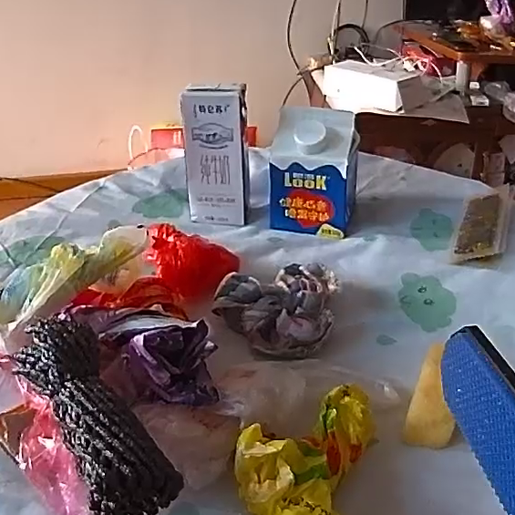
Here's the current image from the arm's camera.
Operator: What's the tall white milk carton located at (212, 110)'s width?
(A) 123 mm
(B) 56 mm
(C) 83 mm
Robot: B
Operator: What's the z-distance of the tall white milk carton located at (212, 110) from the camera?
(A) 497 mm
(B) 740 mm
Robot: A
